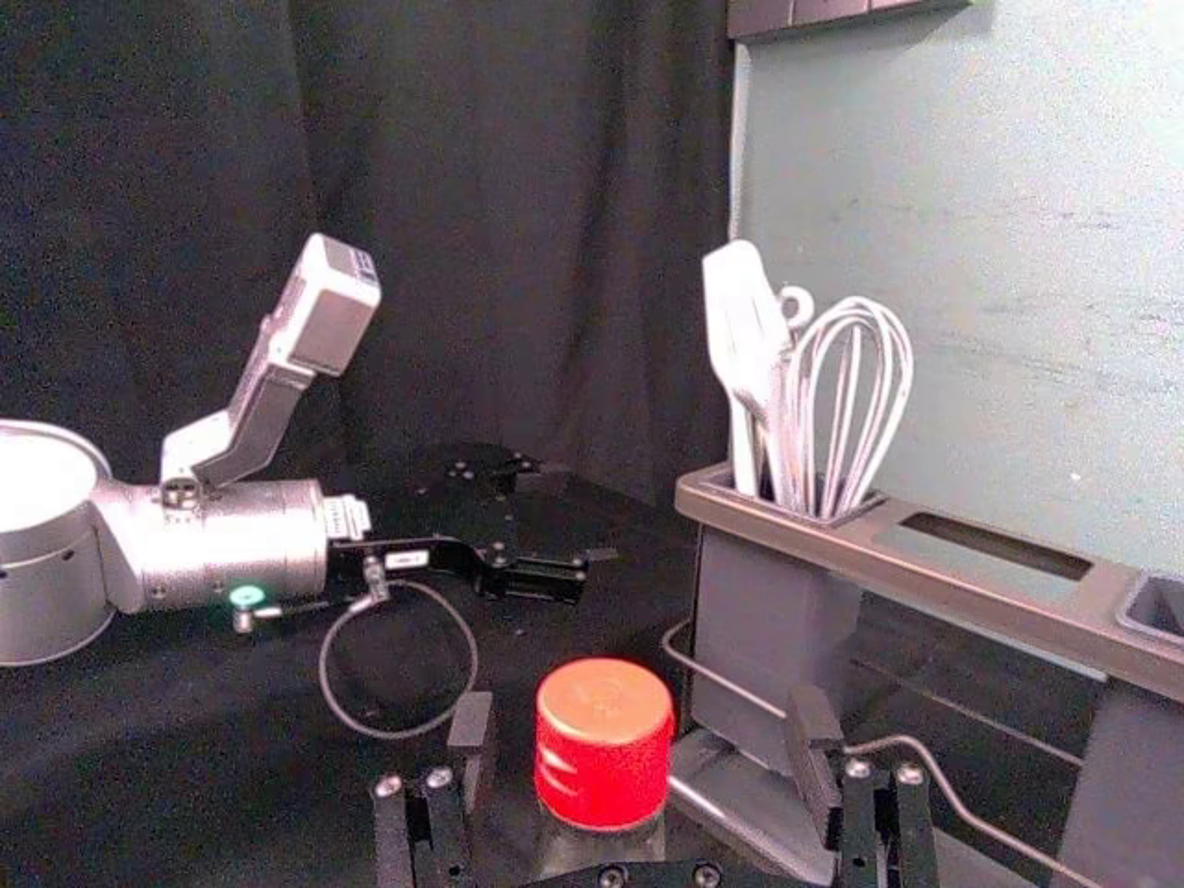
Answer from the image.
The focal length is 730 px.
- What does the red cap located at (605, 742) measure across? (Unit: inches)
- 1.1 in
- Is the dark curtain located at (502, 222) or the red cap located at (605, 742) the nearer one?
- the red cap
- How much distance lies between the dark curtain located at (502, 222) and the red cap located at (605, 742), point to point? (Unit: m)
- 0.749 m
